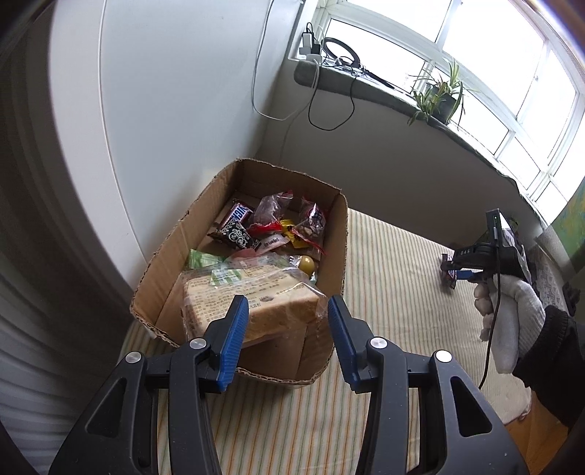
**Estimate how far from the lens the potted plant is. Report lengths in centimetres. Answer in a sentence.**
The potted plant appears at a camera distance of 46.3 cm.

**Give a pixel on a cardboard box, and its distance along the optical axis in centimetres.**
x=330, y=234, 29.8 cm

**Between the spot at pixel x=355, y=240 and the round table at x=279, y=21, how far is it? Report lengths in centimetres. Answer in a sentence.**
The camera can't see the round table from here.

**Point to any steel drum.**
I can't see the steel drum here.

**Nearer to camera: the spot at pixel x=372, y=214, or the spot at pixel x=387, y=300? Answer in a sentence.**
Between the spot at pixel x=387, y=300 and the spot at pixel x=372, y=214, the nearer to the camera turns out to be the spot at pixel x=387, y=300.

